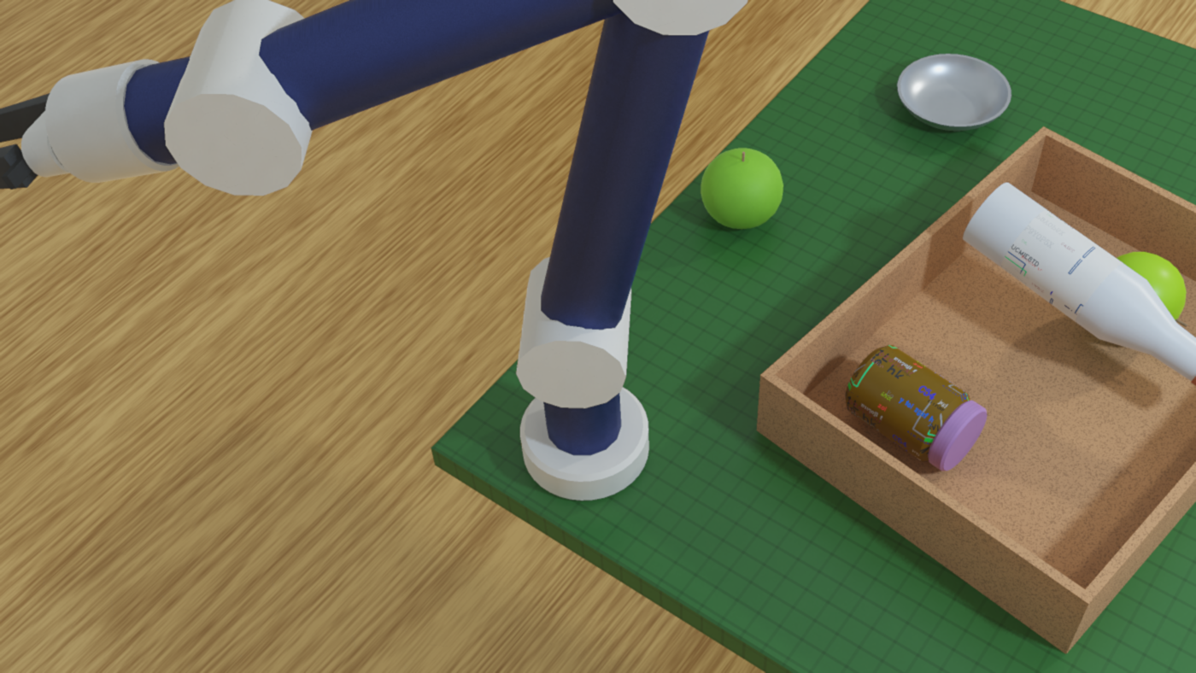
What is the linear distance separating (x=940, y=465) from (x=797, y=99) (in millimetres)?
489

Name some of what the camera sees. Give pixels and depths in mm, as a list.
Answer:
- bowl (953, 91): 1430 mm

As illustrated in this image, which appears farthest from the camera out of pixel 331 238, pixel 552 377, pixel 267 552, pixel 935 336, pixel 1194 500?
pixel 331 238

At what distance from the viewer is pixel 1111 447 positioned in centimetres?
113.9

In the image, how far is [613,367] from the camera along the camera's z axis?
100.9 centimetres

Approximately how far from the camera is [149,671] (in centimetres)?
181.6

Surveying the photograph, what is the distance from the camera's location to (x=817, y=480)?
1.14 metres

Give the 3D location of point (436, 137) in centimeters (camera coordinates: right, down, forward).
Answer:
(-28.6, -35.4, 246.5)

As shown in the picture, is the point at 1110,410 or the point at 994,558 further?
the point at 1110,410

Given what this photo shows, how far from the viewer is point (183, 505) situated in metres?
1.98

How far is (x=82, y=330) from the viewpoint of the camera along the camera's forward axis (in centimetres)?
220.8

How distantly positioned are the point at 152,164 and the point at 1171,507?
75.0 centimetres

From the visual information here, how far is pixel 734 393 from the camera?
1197mm

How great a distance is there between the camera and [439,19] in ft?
2.55

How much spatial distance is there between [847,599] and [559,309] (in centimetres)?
31.9

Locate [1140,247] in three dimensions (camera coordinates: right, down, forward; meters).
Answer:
(0.498, -0.082, 1.274)

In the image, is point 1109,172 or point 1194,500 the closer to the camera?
point 1194,500

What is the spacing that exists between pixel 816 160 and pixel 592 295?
48.9cm
